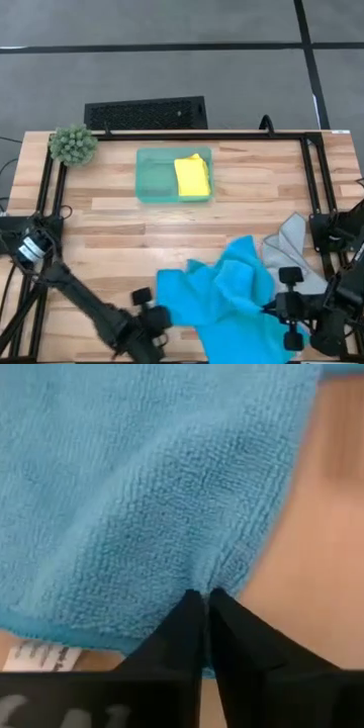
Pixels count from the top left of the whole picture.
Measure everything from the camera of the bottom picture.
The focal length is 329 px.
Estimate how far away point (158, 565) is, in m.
0.101
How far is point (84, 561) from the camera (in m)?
0.097
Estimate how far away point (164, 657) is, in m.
0.063
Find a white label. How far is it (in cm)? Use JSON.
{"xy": [39, 657], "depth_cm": 9.8}
